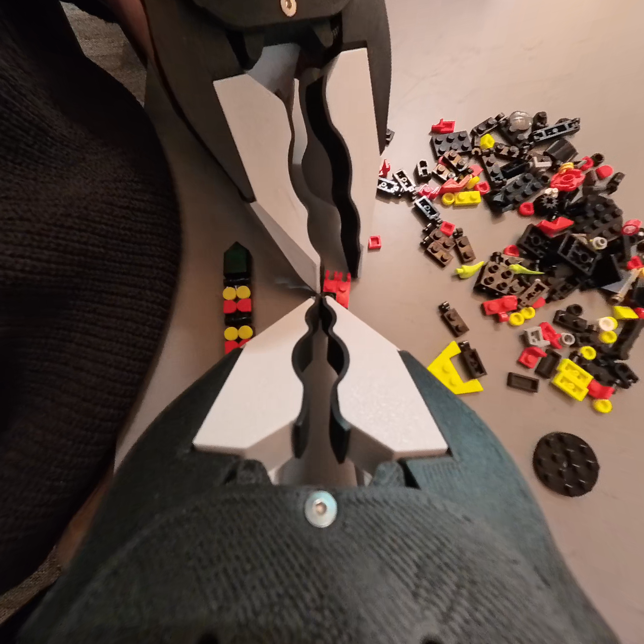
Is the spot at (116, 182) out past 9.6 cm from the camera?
Yes.
